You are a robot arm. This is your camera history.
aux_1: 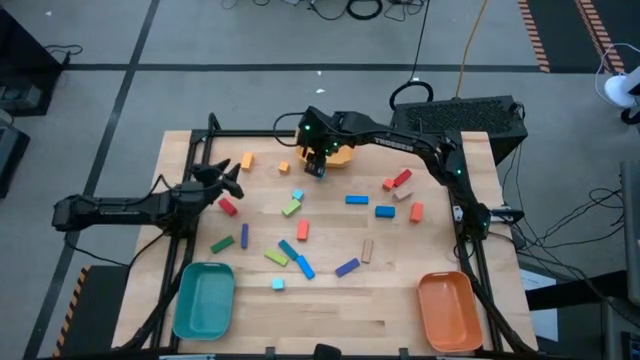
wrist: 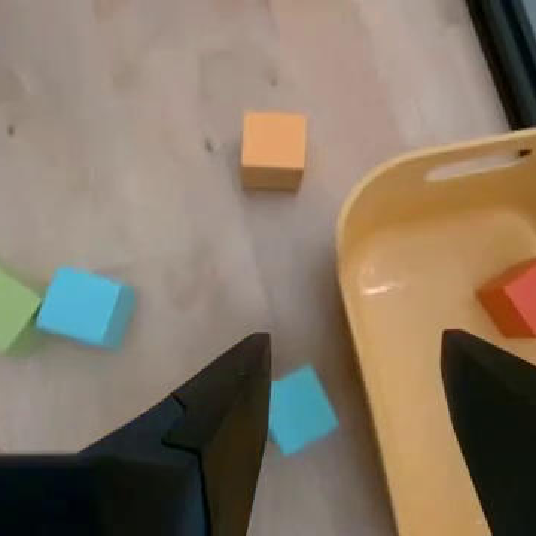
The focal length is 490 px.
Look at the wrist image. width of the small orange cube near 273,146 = 0.031 m
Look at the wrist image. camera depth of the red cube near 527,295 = 0.227 m
